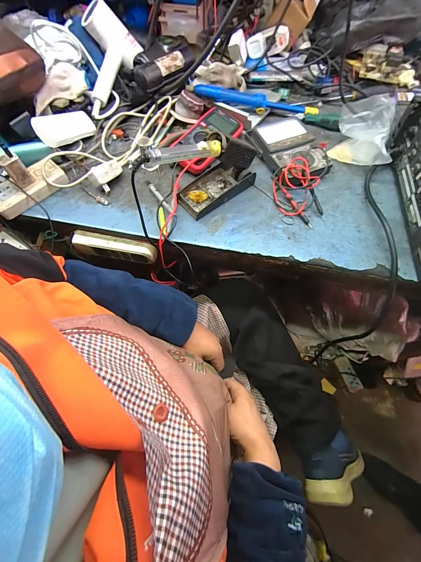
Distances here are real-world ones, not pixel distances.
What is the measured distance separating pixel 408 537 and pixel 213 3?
1.76 m

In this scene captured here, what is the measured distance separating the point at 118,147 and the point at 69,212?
0.21 m

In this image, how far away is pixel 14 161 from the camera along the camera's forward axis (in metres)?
0.51

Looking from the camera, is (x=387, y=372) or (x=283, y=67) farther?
(x=387, y=372)

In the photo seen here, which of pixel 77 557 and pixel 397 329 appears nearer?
pixel 77 557

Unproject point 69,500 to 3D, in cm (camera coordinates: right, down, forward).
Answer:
(-9.0, 14.0, 17.2)

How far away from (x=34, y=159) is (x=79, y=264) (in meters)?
0.32

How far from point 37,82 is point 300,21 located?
649 millimetres

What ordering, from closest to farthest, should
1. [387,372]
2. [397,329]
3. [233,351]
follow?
[233,351] → [397,329] → [387,372]

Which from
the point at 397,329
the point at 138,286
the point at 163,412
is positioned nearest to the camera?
the point at 163,412

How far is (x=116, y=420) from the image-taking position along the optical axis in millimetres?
198

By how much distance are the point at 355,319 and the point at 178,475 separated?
36.28 inches

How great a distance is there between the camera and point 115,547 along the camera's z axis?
138mm

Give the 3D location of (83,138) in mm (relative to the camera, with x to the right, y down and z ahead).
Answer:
(-301, -336, 636)

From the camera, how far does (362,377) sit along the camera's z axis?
45.53 inches

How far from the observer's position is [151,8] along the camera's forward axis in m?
0.68

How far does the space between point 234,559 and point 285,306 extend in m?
0.90

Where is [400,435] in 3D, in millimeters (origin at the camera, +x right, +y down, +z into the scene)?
(757, 615, 1072)

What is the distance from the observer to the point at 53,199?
0.58 metres

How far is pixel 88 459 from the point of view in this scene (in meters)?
0.20

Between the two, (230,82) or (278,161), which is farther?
(230,82)

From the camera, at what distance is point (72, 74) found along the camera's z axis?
0.64 metres

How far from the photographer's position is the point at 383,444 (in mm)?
1045
